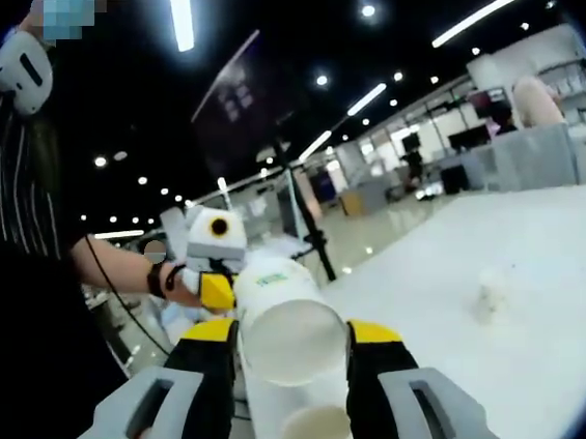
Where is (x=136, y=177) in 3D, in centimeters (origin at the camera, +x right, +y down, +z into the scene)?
(-310.3, -86.0, 352.5)

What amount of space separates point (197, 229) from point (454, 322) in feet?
1.457

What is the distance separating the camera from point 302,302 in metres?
0.102

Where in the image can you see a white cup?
[294, 342]

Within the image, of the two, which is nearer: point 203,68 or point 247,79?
point 247,79

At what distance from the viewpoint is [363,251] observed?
129.30 inches

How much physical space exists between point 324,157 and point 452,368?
5399mm

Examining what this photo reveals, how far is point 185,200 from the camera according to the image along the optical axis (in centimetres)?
547.2

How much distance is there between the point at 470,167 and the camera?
2932mm

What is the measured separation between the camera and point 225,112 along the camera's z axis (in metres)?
0.733

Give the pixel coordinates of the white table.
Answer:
[537,367]

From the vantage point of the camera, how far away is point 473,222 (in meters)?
0.603

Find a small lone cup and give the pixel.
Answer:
(486, 287)

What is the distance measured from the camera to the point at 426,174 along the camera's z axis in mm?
4110

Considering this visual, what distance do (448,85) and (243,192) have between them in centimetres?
591.6

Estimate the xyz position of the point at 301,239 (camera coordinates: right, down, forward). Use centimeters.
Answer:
(2.6, 6.4, 69.2)

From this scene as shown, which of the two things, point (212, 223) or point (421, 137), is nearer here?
point (212, 223)

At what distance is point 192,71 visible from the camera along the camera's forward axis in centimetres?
196.0

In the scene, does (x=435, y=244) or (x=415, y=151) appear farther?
(x=415, y=151)

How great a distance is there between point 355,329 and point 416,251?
2.210ft
